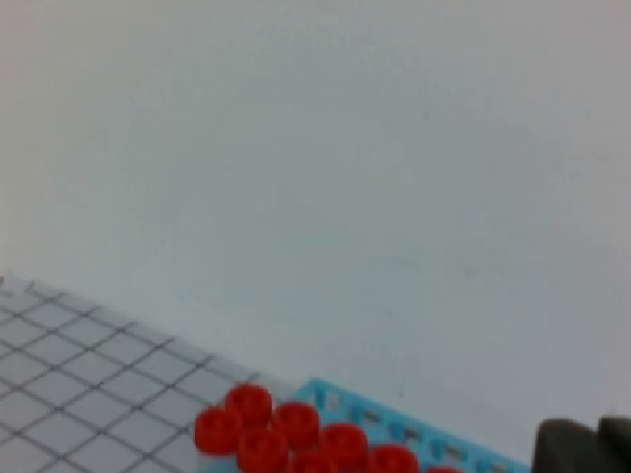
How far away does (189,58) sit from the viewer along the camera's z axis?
1.935ft

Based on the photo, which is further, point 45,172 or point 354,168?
point 45,172

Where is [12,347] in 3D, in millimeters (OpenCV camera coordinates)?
(-265, 97, 682)

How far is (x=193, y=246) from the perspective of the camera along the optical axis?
2.145 ft

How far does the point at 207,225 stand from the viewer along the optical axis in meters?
0.64

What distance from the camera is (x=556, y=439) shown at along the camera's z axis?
107mm

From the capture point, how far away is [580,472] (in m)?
0.10

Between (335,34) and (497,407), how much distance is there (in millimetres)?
275

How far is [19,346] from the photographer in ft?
2.24

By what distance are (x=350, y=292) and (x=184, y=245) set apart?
6.15 inches

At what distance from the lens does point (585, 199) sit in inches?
19.03

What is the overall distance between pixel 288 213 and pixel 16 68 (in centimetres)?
29.2

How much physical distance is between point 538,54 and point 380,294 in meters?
0.20

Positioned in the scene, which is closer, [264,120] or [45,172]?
[264,120]

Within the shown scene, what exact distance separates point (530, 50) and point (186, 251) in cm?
32.1

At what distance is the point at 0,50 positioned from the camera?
27.25 inches

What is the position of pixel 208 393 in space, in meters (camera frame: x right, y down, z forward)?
(-0.087, 0.129, 0.641)

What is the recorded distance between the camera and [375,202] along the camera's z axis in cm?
55.0

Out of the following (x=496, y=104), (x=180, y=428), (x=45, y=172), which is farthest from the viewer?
(x=45, y=172)

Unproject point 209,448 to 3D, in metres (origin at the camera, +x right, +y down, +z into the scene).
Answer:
(-0.058, 0.118, 0.434)

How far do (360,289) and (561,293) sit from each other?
0.14 metres

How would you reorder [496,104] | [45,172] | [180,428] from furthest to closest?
[45,172] > [180,428] > [496,104]
